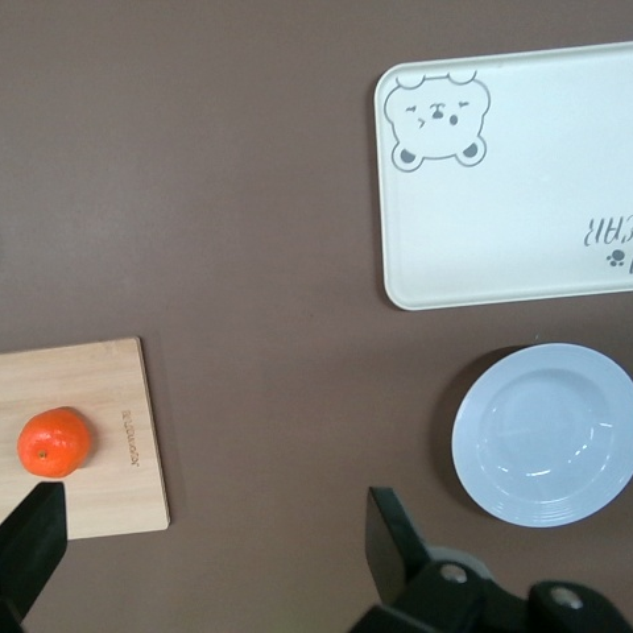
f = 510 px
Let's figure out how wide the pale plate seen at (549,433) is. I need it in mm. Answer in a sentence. The pale plate seen at (549,433) is roughly 222 millimeters across.
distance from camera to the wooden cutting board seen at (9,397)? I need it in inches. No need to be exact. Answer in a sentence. The estimated depth of the wooden cutting board seen at (9,397) from the camera is 24 inches.
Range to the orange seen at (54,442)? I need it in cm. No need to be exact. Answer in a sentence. From the viewpoint of this photo, the orange seen at (54,442) is 55 centimeters away.
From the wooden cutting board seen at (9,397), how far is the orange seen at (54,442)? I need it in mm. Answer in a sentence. The distance from the wooden cutting board seen at (9,397) to the orange seen at (54,442) is 98 millimeters.
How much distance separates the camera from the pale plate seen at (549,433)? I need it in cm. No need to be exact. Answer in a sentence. In camera coordinates, the pale plate seen at (549,433) has a depth of 60 centimeters.
